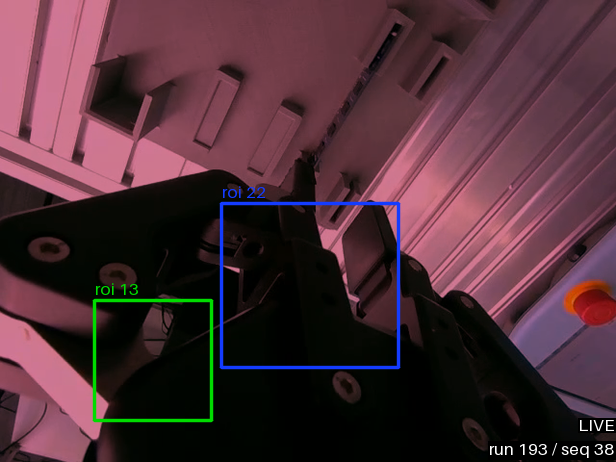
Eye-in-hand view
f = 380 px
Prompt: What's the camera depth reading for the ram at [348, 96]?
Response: approximately 256 millimeters

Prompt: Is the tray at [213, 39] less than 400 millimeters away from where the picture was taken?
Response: yes

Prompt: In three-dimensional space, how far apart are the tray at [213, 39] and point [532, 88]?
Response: approximately 221 millimeters

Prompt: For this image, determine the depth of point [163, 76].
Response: approximately 257 millimeters

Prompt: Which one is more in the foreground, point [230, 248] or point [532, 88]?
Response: point [230, 248]

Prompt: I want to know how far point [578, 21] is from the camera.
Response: approximately 243 millimeters

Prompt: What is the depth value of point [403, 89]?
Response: approximately 261 millimeters

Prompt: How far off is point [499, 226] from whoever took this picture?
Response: approximately 322 millimeters

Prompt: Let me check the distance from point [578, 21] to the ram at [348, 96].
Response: approximately 154 millimeters

